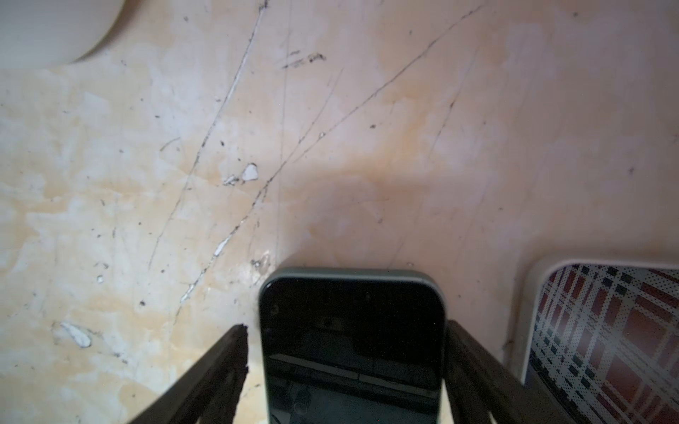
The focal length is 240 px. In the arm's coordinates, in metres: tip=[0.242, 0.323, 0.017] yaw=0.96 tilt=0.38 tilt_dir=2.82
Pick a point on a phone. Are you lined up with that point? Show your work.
Phone: at (353, 367)
Where the gripper would land: (343, 344)
Offset right in the image ≈ 0.004 m
Offset up in the image ≈ -0.009 m
Image right, in the arm's axes = (cos(yaw), sin(yaw)) = (cos(0.96), sin(0.96)) = (0.574, 0.819)
Image up, in the arm's axes = (-sin(yaw), cos(yaw)) = (-0.819, 0.574)
Move = offset right * image right + offset up * image up = 0.004 * (0.574, 0.819) + (-0.009) * (-0.819, 0.574) = (0.010, -0.002) m
Target = tip + move = (0.242, 0.323) + (0.010, -0.002) = (0.252, 0.321) m
Length of the move = sqrt(0.010^2 + (-0.002)^2) = 0.010 m
Lined up (within 0.02 m)? 0.010 < 0.02, so yes
